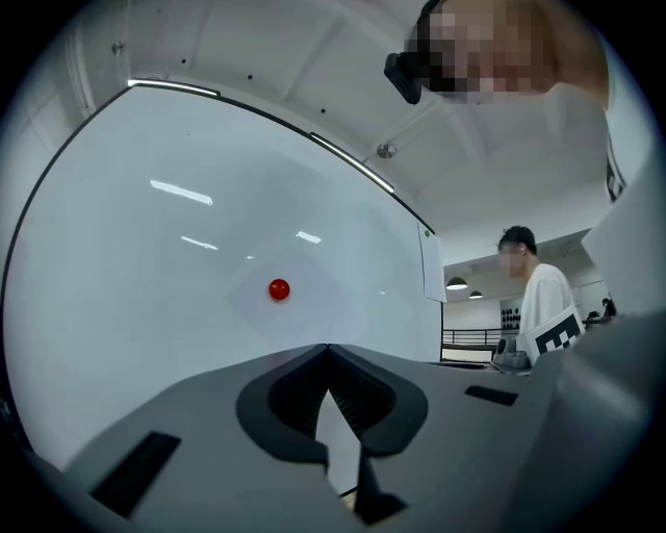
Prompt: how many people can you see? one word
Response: two

Prompt: How far apart are the point at 428,210 and the spot seen at 291,307 in real space, point to point, in meters? Format: JSON
Response: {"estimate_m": 3.272}

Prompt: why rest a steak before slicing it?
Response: so it keeps its juices

Prompt: Find out if the magnet seen at 278,289 is farther than 0.1 metres from the camera
Format: JSON
Response: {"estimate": true}

Prompt: closer to camera: the spot seen at 291,307 or the point at 201,316? Format: JSON
Response: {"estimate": "point at 201,316"}

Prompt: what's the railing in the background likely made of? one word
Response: metal

Prompt: How far away does the point at 204,325 sit from the point where this was shot, in meters? Format: JSON
Response: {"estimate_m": 0.153}

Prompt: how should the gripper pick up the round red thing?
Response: close evenly around its middle

